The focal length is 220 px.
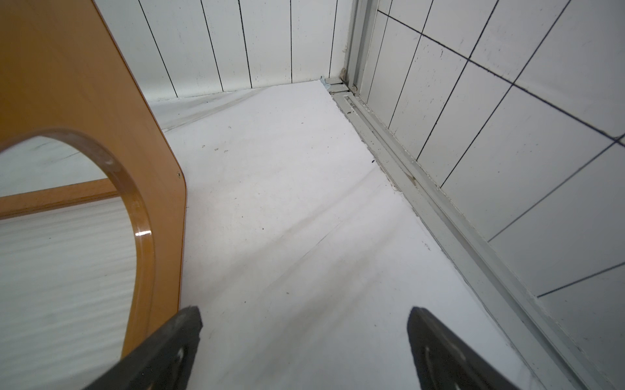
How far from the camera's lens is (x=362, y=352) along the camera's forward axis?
146 millimetres

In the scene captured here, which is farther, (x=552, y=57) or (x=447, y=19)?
(x=447, y=19)

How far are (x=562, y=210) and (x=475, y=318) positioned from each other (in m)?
0.114

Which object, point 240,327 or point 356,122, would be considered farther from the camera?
point 356,122

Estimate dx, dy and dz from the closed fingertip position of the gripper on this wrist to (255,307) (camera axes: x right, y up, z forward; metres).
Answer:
(-0.037, -0.026, 0.065)

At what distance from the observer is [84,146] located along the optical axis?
0.340 feet

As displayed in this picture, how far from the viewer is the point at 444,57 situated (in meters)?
0.259

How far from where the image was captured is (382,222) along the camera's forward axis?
215mm

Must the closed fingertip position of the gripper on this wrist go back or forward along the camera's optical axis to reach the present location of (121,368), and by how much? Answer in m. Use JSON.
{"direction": "back", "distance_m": 0.032}

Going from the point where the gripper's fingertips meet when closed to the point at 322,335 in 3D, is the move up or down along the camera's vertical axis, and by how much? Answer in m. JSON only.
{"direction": "down", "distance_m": 0.040}

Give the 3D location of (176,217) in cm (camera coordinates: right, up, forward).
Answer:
(-10.8, -1.7, 18.2)

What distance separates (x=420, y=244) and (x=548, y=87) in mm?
156

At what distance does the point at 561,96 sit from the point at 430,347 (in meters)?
0.218

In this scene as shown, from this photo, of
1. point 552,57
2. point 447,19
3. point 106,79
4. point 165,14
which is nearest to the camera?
point 106,79

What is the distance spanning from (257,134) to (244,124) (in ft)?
0.109

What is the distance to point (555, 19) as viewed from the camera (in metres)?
0.166

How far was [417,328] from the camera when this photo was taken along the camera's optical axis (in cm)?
9.3

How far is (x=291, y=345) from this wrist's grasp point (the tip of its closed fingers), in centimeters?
6.8

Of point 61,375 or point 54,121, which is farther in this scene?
point 61,375

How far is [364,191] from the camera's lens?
239mm

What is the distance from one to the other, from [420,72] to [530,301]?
265mm

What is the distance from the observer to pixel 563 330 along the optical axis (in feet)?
0.554

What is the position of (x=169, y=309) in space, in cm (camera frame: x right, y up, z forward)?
(-9.1, -7.1, 14.5)

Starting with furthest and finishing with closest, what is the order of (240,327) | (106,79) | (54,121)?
(240,327) → (106,79) → (54,121)

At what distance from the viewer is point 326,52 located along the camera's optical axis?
0.402 metres

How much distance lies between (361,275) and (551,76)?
21.3 centimetres

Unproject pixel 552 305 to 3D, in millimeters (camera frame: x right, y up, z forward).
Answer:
(212, -88, 188)
